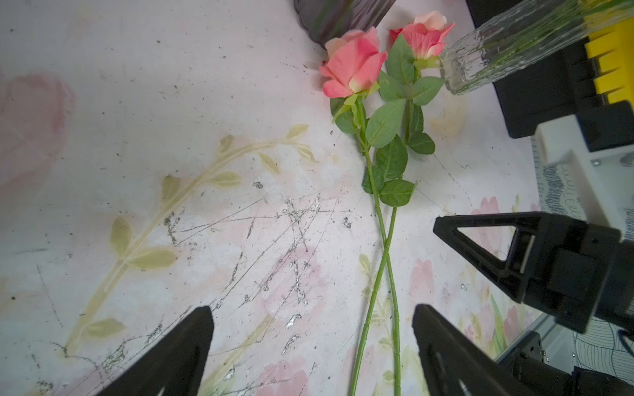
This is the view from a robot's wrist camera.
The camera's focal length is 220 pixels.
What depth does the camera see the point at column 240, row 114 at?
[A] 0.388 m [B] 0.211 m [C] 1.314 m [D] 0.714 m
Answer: [B]
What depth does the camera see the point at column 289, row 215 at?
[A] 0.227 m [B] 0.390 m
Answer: [A]
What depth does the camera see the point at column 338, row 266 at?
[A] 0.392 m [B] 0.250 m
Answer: [B]
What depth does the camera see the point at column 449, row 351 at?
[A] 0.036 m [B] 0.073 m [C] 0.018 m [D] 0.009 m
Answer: [B]
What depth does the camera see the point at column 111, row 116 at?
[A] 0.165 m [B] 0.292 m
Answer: [A]
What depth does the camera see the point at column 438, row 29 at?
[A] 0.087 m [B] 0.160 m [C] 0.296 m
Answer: [C]
